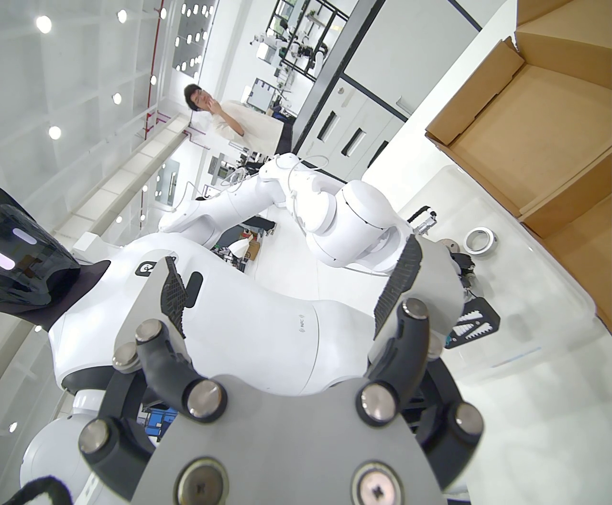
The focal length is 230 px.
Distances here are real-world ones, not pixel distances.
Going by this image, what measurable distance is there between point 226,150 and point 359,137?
4.898m

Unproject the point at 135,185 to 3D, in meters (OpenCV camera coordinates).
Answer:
(-3.136, -1.176, 4.553)

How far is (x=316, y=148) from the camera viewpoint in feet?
3.007

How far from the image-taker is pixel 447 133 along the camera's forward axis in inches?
18.82

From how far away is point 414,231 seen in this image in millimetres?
288

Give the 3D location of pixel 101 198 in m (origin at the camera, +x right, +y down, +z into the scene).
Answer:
(-3.597, -0.875, 4.250)

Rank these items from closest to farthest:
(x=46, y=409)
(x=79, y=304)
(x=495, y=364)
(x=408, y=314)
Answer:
1. (x=408, y=314)
2. (x=495, y=364)
3. (x=79, y=304)
4. (x=46, y=409)

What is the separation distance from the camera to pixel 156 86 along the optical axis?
4.562 m

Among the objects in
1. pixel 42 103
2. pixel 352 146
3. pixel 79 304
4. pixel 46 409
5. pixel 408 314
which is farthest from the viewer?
pixel 46 409

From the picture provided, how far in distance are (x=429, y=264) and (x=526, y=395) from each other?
0.349 metres

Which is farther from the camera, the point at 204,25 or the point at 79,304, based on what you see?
the point at 204,25

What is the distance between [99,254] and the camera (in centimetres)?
410.0

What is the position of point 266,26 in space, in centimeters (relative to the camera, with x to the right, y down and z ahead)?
(-45.6, -391.6, 389.9)

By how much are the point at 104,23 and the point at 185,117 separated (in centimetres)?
205.9

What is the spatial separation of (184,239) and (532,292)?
57.8cm

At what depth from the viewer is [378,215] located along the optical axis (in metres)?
0.253

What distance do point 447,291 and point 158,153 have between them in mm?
5879

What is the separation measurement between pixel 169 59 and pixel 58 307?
19.317 feet

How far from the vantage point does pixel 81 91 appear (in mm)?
3465

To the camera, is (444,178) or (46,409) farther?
(46,409)

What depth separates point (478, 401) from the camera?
0.300m

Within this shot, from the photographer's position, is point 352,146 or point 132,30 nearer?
point 352,146

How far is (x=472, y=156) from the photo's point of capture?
0.439m
